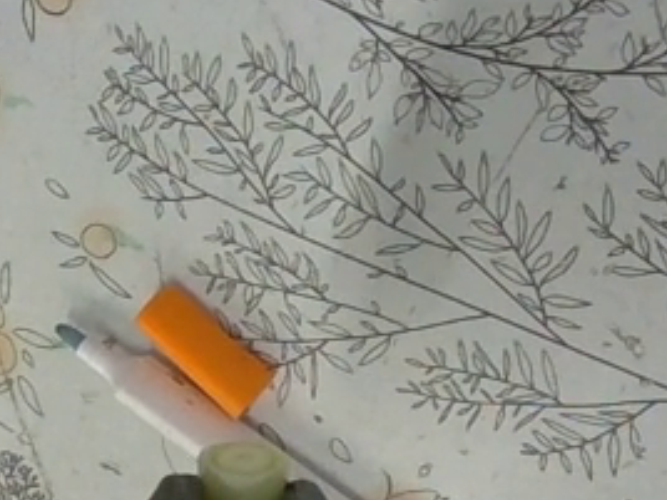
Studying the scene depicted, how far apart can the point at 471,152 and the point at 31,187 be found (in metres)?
0.097

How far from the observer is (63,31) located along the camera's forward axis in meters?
0.226

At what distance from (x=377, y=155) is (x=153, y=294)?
5.9 centimetres

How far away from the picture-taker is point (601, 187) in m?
0.201

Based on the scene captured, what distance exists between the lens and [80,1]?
22.3 cm

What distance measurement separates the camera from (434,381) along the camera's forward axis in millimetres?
219

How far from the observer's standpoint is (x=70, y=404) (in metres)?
0.247

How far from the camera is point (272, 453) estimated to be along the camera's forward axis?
0.462 feet

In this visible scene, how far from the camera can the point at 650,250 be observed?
0.201m

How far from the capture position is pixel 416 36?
0.673 ft

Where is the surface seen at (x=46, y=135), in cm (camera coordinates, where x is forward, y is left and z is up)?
(23.3, 6.2, 2.4)

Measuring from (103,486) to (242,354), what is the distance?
0.054 metres

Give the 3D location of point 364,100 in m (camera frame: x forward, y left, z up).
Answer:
(0.210, -0.005, 0.028)

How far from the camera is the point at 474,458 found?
0.220m

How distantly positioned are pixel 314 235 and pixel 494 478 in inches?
2.43

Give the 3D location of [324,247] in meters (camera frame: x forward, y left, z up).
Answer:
(0.220, 0.002, 0.000)

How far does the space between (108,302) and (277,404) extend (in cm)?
4.4

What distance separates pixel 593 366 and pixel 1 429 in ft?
0.458
